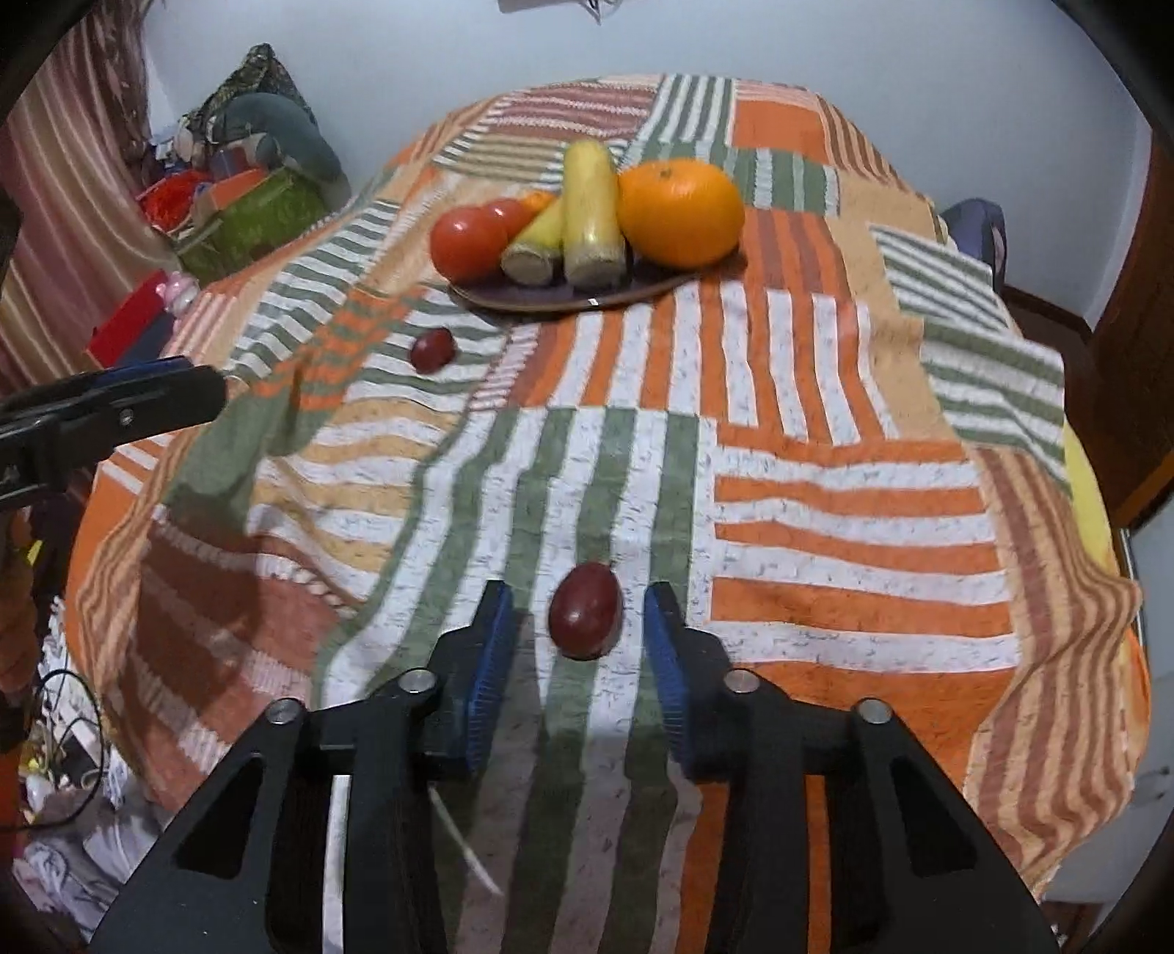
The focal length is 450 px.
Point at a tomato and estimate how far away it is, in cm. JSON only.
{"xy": [468, 243], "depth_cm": 23.1}
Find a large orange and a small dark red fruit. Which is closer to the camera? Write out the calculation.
Large orange: at (682, 211), depth ≈ 18.6 cm
Small dark red fruit: at (585, 612), depth ≈ 11.7 cm
Compare the depths: 11.7 < 18.6
Answer: small dark red fruit
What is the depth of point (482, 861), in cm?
7.7
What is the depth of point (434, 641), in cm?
12.7
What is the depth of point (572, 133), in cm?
40.0
